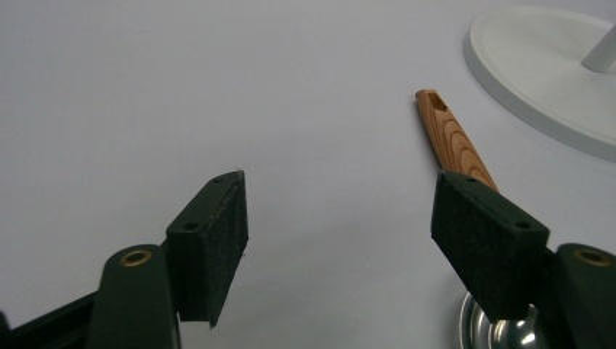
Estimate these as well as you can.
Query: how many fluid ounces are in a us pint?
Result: 16 fluid ounces
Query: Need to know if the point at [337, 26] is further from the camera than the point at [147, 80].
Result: yes
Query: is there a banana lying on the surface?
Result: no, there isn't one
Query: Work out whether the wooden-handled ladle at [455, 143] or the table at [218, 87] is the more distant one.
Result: the table
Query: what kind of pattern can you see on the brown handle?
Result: it has curved wood grain lines running along it.
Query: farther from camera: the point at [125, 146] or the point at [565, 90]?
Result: the point at [565, 90]
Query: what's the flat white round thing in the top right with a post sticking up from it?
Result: a round base or stand
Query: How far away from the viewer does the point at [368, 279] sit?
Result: 14.7 cm
